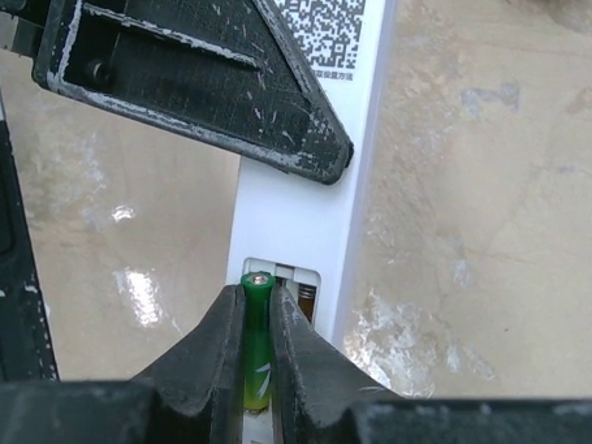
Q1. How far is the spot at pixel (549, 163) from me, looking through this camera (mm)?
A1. 465 millimetres.

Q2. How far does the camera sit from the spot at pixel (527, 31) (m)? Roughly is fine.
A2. 0.50 metres.

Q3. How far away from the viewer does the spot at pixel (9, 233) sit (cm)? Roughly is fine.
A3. 43 centimetres.

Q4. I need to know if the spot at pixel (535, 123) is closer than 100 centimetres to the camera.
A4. Yes.

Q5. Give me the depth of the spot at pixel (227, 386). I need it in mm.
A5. 84 millimetres.

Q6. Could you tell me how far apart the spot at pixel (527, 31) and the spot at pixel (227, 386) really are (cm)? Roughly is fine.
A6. 52 centimetres.

